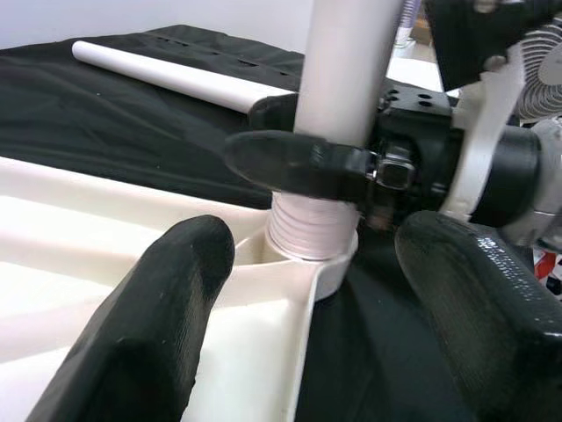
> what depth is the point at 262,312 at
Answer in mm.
approx. 171 mm
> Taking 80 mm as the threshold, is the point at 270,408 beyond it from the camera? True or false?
true
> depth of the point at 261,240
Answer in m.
approx. 0.205 m
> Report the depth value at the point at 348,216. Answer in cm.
approx. 16.8 cm
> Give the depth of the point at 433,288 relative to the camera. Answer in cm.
approx. 8.1 cm
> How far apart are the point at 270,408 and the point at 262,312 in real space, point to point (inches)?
approx. 1.8 in
